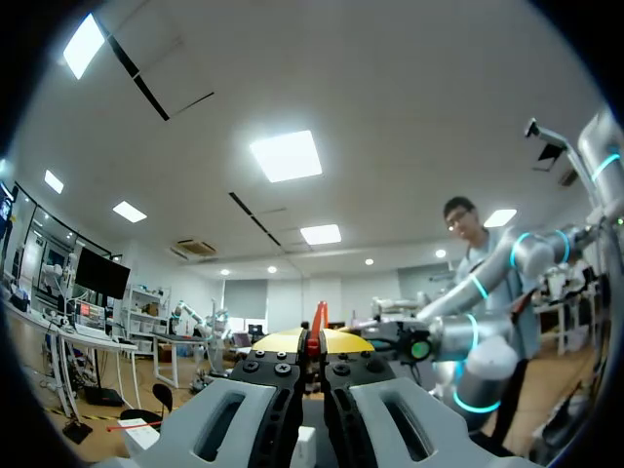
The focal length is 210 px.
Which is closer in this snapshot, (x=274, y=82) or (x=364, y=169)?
(x=274, y=82)

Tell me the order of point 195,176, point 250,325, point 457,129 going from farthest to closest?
point 250,325, point 195,176, point 457,129

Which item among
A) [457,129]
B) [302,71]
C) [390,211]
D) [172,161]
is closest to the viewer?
[302,71]

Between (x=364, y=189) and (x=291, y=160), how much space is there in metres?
1.012

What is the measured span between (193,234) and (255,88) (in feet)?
9.739

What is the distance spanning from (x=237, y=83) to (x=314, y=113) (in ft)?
2.245

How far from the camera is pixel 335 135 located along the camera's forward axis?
1.702 m

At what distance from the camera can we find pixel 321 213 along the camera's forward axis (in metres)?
2.936

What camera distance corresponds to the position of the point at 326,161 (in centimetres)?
201.0

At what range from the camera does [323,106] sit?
1.416m

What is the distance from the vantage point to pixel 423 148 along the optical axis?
1.789 meters

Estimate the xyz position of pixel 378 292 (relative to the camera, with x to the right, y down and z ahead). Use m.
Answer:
(1.570, 1.307, 4.980)

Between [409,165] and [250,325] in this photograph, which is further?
[250,325]

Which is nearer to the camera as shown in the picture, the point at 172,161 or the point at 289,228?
the point at 172,161

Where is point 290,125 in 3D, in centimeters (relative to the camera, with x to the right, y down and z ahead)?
(-23.2, -100.6, 157.6)

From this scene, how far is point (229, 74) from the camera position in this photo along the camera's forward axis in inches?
40.74

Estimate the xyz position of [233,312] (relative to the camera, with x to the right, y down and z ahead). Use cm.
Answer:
(-235.1, 200.3, 526.3)

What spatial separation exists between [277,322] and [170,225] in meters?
3.520

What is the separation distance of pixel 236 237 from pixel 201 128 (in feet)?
7.661

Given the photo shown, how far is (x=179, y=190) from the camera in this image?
2206 mm

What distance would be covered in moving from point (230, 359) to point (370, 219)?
4691mm

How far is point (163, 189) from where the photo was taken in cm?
212.2

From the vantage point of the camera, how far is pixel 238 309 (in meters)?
5.274
